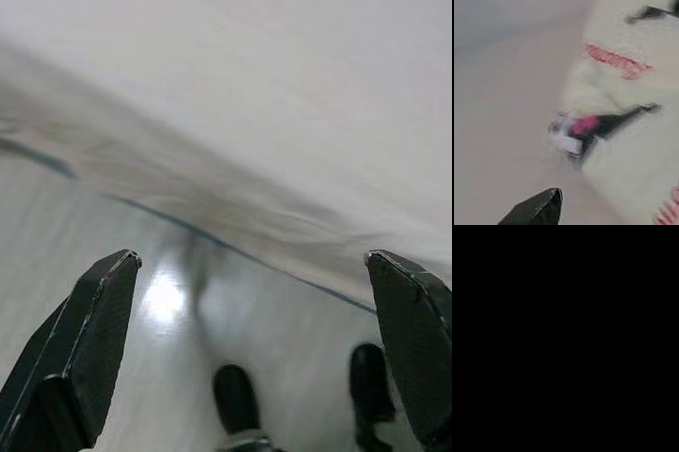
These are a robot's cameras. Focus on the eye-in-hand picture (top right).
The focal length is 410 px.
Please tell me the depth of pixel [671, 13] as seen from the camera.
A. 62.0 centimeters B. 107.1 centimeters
A. 62.0 centimeters
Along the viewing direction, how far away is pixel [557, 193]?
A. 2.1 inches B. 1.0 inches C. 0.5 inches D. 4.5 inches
D. 4.5 inches
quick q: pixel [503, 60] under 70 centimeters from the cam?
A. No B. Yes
A. No
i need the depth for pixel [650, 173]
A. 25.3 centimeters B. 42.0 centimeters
B. 42.0 centimeters
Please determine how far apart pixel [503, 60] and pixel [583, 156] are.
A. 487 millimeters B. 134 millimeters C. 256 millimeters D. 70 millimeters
A. 487 millimeters
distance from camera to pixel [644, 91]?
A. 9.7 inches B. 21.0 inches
B. 21.0 inches
